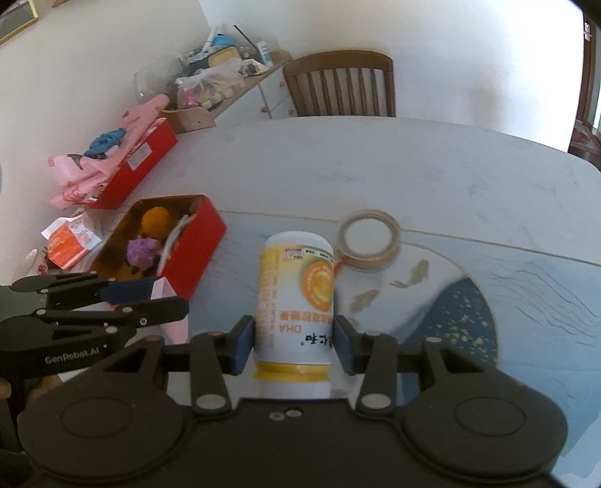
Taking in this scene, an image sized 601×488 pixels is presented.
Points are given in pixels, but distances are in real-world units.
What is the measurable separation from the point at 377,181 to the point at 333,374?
0.902 ft

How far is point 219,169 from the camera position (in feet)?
1.743

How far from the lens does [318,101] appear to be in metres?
1.072

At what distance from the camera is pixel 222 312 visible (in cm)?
31.9

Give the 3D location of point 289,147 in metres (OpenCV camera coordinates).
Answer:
(-0.010, -0.207, 0.507)

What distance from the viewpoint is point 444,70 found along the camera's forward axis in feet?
2.586

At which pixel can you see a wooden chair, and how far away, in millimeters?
[342,85], 981 millimeters

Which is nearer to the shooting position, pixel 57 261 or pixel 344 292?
pixel 344 292

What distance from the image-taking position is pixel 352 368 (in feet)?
0.310

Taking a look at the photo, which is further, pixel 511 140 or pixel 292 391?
pixel 511 140

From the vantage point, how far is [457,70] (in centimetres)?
76.1

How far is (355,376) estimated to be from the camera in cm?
23.5

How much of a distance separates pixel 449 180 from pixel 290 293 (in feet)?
1.109

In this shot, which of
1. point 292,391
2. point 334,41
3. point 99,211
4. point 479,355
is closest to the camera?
point 292,391

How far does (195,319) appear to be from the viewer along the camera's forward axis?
12.73 inches

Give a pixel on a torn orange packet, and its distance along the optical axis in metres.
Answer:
[71,240], 0.461 metres

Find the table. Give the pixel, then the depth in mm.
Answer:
(413, 169), 382 mm

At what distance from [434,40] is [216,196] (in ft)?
3.252

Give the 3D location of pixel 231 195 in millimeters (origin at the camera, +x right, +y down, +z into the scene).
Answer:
(-106, -104, 462)

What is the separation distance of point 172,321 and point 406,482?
18.0cm
